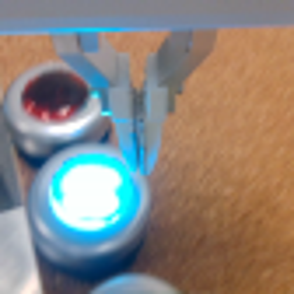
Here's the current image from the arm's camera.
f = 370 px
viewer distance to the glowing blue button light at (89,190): 7.7 inches
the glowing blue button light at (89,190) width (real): 1.7 inches
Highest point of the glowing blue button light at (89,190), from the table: 1.7 inches
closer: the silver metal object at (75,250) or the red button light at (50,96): The silver metal object
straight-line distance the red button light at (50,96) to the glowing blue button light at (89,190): 2.9 inches
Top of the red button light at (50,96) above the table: 1.7 inches
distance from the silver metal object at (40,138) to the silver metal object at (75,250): 3.0 inches
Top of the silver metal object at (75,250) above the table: 1.6 inches
